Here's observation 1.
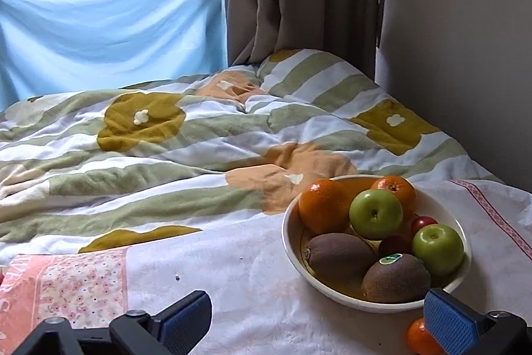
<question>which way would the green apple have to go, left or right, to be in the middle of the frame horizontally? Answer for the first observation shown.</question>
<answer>left</answer>
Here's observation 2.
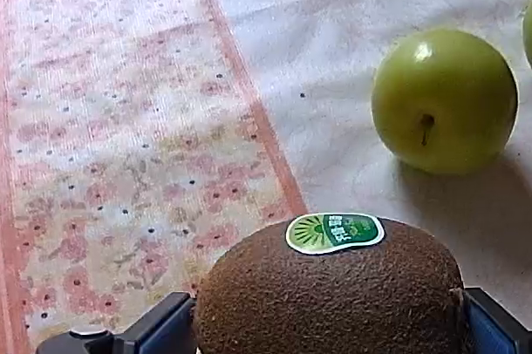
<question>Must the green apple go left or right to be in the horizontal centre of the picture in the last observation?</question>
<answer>left</answer>
